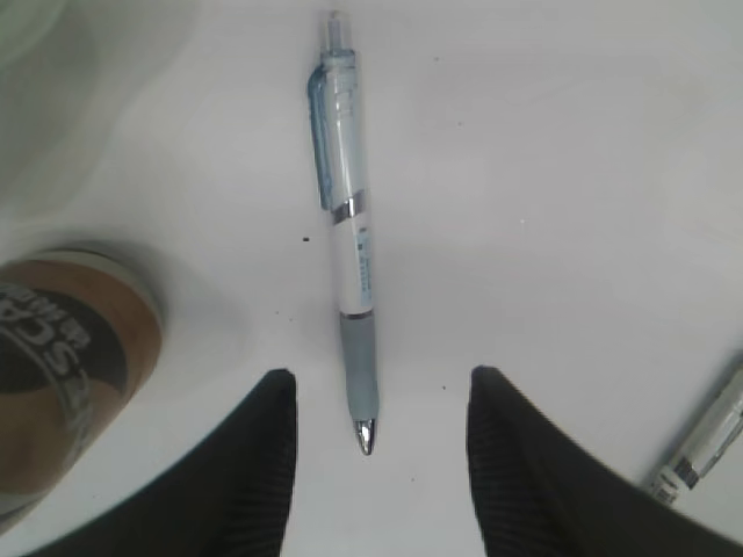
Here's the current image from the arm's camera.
Straight-line range from the fingertips to the pen @ column 713, row 434: 147 mm.
